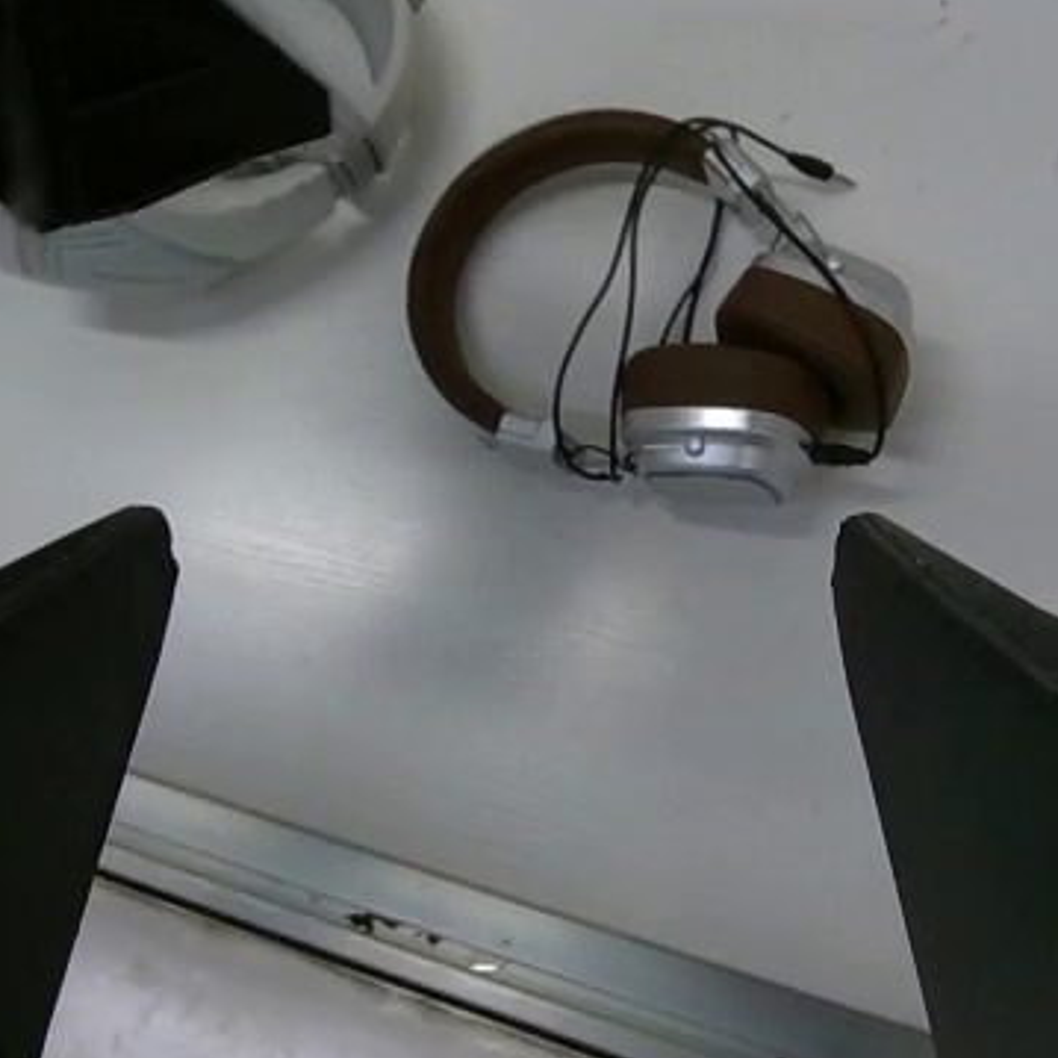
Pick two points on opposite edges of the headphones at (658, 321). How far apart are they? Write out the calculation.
True size ≈ 15.3 cm
Edge pixels: (618, 478), (710, 121)
Size in the image = √((710 − 618)² + (478 − 121)²) = 369 px
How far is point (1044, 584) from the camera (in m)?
0.43
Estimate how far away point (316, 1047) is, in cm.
42.3
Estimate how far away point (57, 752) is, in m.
0.12
